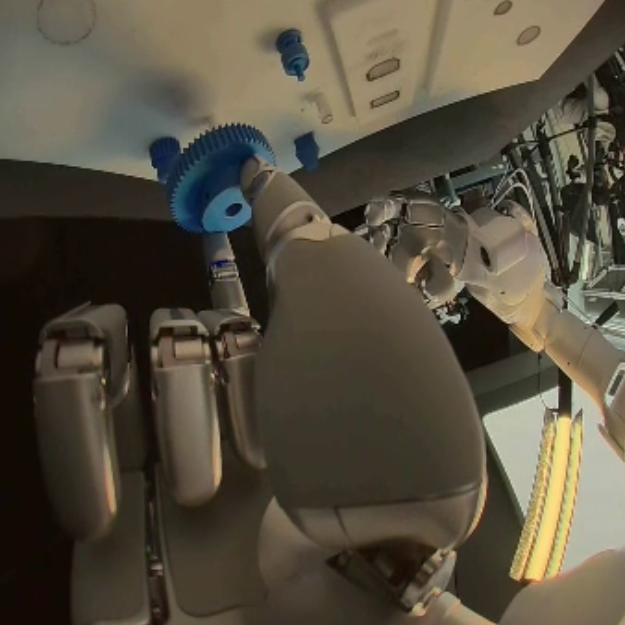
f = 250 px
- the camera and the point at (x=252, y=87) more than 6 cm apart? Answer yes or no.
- Yes
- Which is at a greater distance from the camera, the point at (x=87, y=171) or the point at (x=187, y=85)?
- Of the pair the point at (x=87, y=171) and the point at (x=187, y=85), the one farther out is the point at (x=87, y=171).
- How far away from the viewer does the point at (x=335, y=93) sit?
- The depth of the point at (x=335, y=93) is 15.4 cm.
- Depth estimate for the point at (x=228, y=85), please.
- The range from the camera to the point at (x=228, y=85) is 11.3 cm.
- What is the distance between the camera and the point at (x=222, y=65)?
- The estimated depth of the point at (x=222, y=65) from the camera is 9.7 cm.
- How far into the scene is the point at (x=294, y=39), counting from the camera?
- The point at (x=294, y=39) sits 9.3 cm from the camera.
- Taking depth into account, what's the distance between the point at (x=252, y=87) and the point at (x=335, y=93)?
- From the point at (x=252, y=87) to the point at (x=335, y=93) it is 6.6 cm.
